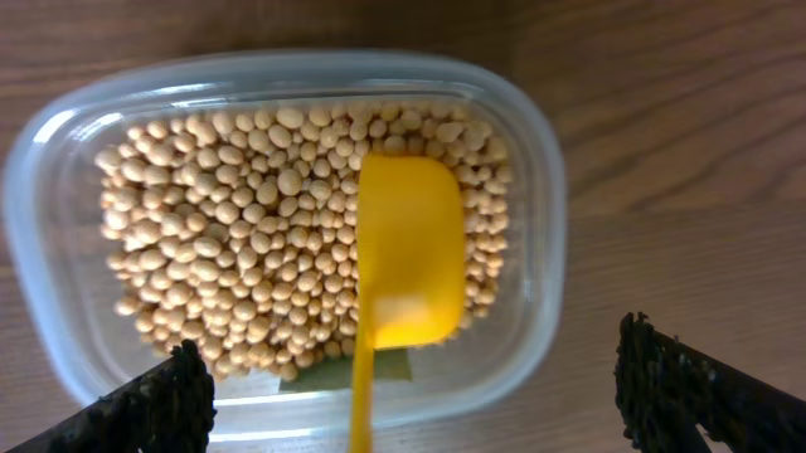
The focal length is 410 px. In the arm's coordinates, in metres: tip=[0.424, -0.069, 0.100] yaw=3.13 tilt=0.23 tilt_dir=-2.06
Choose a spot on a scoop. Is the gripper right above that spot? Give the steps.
Scoop: pixel (409, 227)
Going straight down, the gripper lands at: (388, 317)
Offset right in the picture ≈ 0.007 m
Offset up in the picture ≈ 0.027 m
Picture right, in the arm's axes = (cos(yaw), sin(yaw)) = (cos(3.13), sin(3.13)) = (-1.000, 0.012)
Picture up, in the arm's axes = (-sin(yaw), cos(yaw)) = (-0.012, -1.000)
Move = offset right · picture right + offset up · picture up = 0.007 · (-1.000, 0.012) + 0.027 · (-0.012, -1.000) = (-0.007, -0.027) m
Goal = tip + move = (0.424, -0.069) + (-0.007, -0.027) = (0.417, -0.096) m
Distance to move = √((-0.007)² + (-0.027)²) = 0.028 m
Lined up (within 0.02 m)? 0.028 ≥ 0.02, so no
